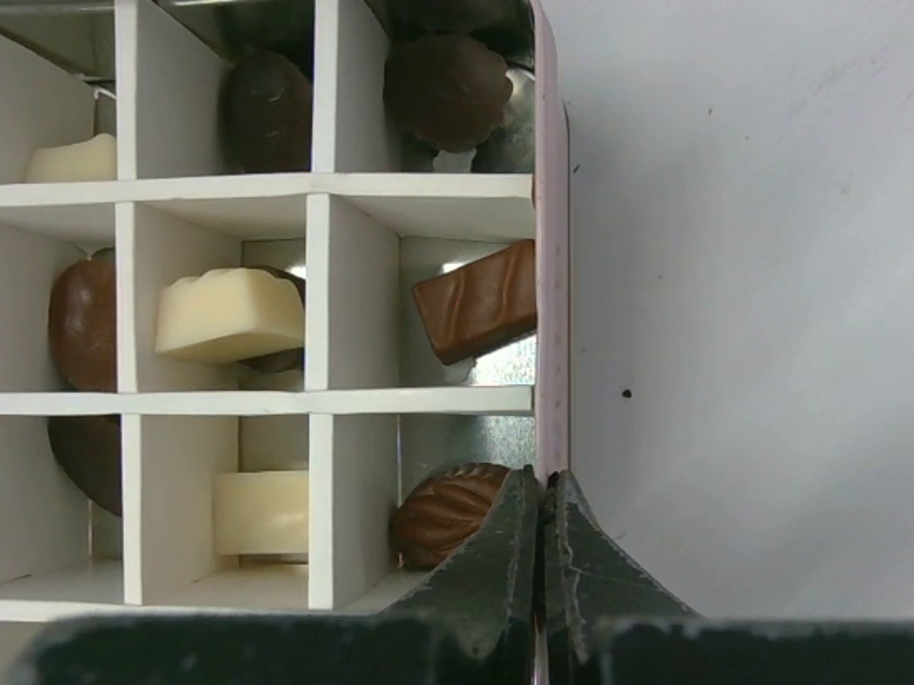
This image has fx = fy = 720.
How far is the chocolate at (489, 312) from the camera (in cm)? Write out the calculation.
True size ≈ 2.0 cm
Opposite edges: (470, 264), (503, 344)
Apparent size = sqrt((503 - 470)^2 + (344 - 264)^2) = 87 px
Depth = focal length * true size / apparent size = 720 * 2.0 / 87 = 16.6 cm
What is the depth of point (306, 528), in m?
0.173
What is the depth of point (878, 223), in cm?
20.6
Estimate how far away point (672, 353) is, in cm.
20.8
